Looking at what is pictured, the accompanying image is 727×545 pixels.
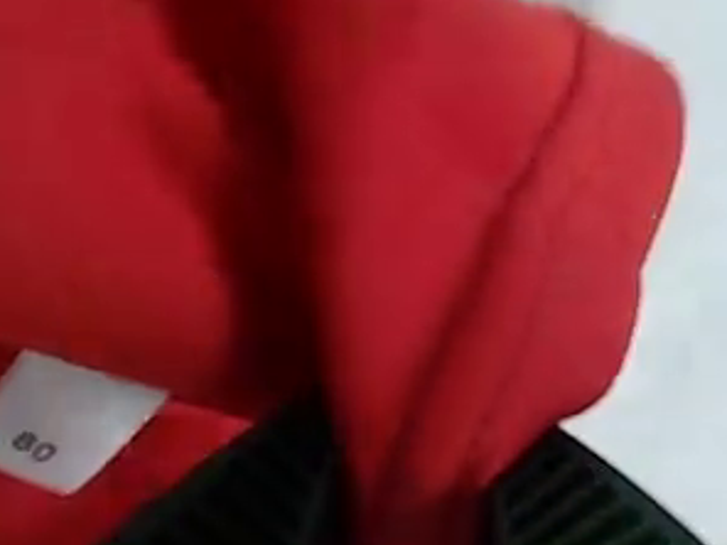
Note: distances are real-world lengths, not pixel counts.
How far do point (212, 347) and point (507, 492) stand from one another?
46 mm

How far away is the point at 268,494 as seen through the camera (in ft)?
0.370

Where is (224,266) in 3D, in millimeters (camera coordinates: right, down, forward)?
(-17, -1, 143)

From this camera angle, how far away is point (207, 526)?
106 mm

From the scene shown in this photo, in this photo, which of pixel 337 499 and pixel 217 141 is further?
pixel 217 141

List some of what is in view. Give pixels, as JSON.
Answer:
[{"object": "small white label", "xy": [57, 418]}]

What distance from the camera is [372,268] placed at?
0.127 m

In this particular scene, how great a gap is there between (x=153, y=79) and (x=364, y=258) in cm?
4.0

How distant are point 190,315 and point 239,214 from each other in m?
0.014

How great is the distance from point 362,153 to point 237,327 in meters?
0.029

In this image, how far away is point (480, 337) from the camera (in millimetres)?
124

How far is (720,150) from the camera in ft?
0.590

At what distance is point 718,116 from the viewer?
0.586 ft

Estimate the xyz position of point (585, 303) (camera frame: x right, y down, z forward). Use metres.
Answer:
(0.027, 0.004, 0.132)

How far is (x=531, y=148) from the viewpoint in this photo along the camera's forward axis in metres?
0.132

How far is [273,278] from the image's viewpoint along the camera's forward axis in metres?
0.143
